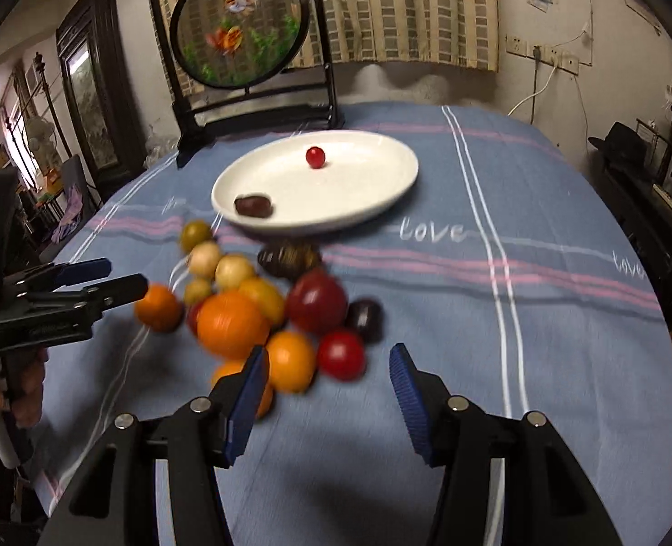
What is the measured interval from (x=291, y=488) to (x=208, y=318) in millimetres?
115

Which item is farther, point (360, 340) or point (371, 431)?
point (360, 340)

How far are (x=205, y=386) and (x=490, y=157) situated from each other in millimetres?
445

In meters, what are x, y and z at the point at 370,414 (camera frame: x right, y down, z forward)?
(0.022, 0.087, 0.156)

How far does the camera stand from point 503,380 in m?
0.15

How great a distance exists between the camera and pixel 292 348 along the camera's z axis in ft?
0.54

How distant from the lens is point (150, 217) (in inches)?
14.51

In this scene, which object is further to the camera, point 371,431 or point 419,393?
point 371,431

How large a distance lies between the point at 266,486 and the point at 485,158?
1.470 ft

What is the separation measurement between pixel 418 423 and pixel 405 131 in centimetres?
47.2

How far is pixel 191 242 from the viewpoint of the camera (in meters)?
0.27

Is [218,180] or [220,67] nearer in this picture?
[218,180]

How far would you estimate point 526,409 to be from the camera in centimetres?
13.3

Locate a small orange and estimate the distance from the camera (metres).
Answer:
(291, 360), 0.159 metres

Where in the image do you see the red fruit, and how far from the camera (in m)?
(341, 353), 0.164 m

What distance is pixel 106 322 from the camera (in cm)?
22.9

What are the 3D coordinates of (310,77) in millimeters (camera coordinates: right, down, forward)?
(-99, -798, 932)

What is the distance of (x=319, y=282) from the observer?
171 millimetres

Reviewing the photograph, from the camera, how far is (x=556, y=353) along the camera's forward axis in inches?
5.95
